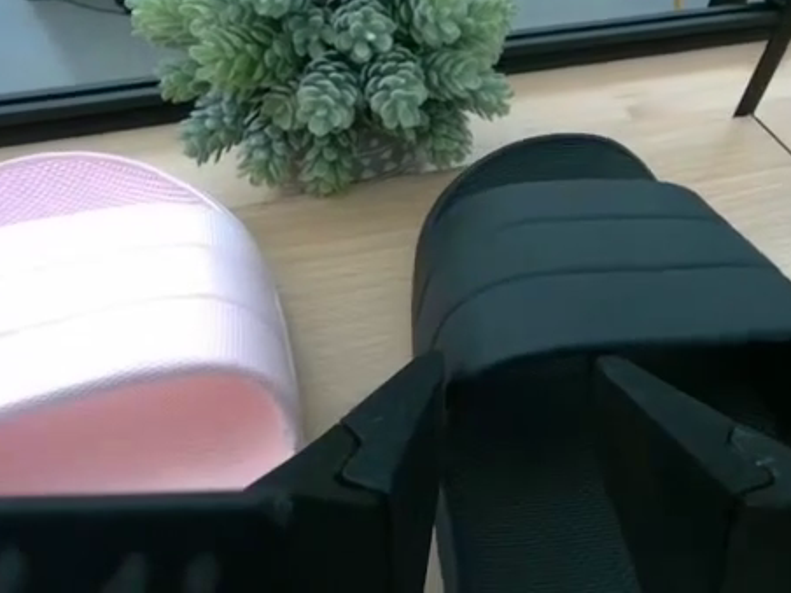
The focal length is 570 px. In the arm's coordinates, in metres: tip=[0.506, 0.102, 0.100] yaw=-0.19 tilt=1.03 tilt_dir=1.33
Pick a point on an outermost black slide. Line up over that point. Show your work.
Outermost black slide: pixel (585, 266)
Going straight down, the gripper lands at: (476, 527)
Error right in the image ≈ 0.017 m
Error up in the image ≈ 0.033 m
Image right, in the arm's axes = (cos(yaw), sin(yaw)) = (cos(-0.19), sin(-0.19)) = (0.982, -0.189)
Image up, in the arm's axes = (-sin(yaw), cos(yaw)) = (0.189, 0.982)
Move = error right × image right + error up × image up = 0.017 × (0.982, -0.189) + 0.033 × (0.189, 0.982) = (0.023, 0.029) m
New position = tip + move = (0.506, 0.102) + (0.023, 0.029) = (0.529, 0.131) m
Distance to move = √(0.023² + 0.029²) = 0.037 m
Lined up before the move (within 0.02 m)? 0.037 ≥ 0.02, so no
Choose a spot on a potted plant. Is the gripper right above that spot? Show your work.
Potted plant: pixel (333, 67)
Going straight down, the gripper lands at: (476, 527)
Error right in the image ≈ -0.055 m
Error up in the image ≈ 0.119 m
Image right, in the arm's axes = (cos(yaw), sin(yaw)) = (cos(-0.19), sin(-0.19)) = (0.982, -0.189)
Image up, in the arm's axes = (-sin(yaw), cos(yaw)) = (0.189, 0.982)
Move = error right × image right + error up × image up = -0.055 × (0.982, -0.189) + 0.119 × (0.189, 0.982) = (-0.032, 0.127) m
New position = tip + move = (0.506, 0.102) + (-0.032, 0.127) = (0.474, 0.229) m
Distance to move = √((-0.032)² + 0.127²) = 0.131 m
Lined up (within 0.02 m)? 0.131 ≥ 0.02, so no
